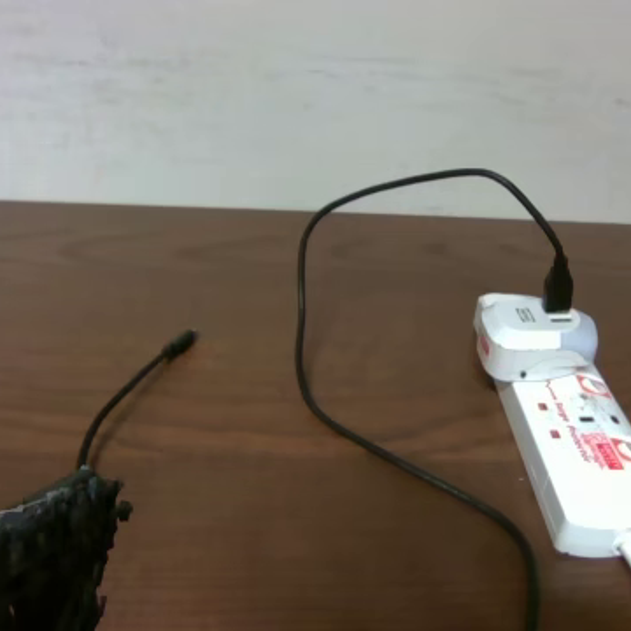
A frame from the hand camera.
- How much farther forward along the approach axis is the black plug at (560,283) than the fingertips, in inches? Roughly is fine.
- 10 inches
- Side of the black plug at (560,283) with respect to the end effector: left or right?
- right
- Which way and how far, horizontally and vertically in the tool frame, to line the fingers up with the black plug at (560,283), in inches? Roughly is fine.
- 4 inches right, 2 inches down
